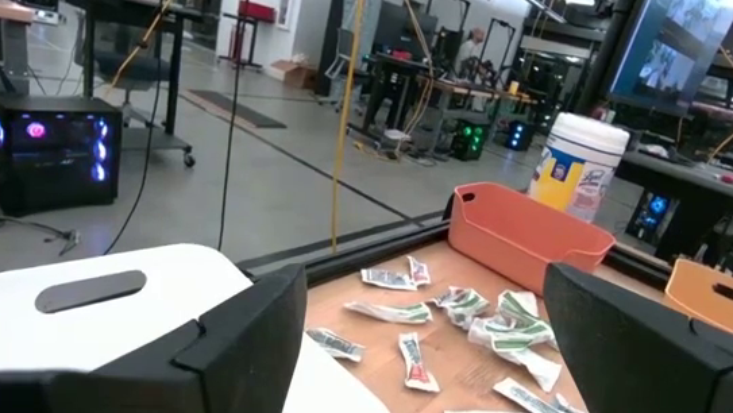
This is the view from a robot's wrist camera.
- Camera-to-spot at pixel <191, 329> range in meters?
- 0.07 meters
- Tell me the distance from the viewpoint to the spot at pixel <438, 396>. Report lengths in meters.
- 0.33 meters
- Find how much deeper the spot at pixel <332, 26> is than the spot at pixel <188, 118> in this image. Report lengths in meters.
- 1.62 meters
